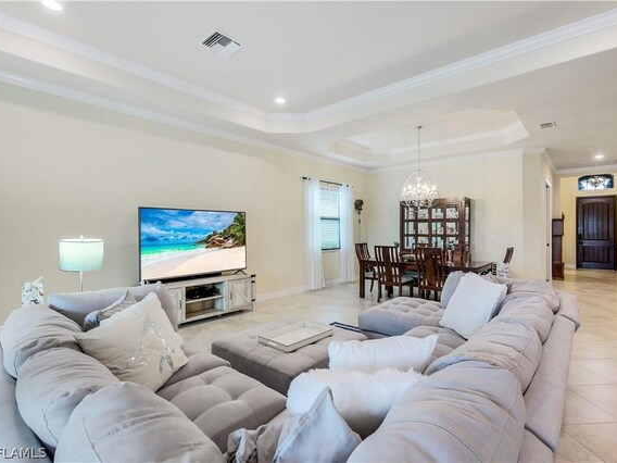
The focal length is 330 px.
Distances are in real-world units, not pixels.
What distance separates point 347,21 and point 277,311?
374 cm

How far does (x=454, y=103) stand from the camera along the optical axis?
368cm

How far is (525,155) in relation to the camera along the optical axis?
19.4ft

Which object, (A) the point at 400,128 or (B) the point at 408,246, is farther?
(B) the point at 408,246

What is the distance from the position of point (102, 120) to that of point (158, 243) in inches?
60.8

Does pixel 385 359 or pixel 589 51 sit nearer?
pixel 385 359

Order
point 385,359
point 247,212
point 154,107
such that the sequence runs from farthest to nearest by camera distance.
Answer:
point 247,212 > point 154,107 > point 385,359

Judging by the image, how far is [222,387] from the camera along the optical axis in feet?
5.52

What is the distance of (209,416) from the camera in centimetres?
141

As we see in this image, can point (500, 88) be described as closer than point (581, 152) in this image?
Yes

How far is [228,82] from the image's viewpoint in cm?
385

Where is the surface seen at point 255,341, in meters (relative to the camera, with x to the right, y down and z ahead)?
(-0.39, 0.82, 2.43)

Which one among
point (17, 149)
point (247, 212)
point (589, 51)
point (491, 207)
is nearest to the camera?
point (589, 51)

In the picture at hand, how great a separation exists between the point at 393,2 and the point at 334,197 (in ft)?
15.9

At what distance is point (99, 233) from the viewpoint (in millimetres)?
3798

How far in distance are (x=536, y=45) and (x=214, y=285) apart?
4.51m

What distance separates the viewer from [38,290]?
8.03 ft

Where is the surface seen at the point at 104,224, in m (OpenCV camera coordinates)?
(-2.35, -0.08, 3.84)

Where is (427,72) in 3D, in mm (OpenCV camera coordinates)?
(1295, -1727, 3509)

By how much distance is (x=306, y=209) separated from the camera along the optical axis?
6.36 m

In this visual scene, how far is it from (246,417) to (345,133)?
4.24m

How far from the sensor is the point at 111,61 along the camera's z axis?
11.0 ft

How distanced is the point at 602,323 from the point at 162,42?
600 cm
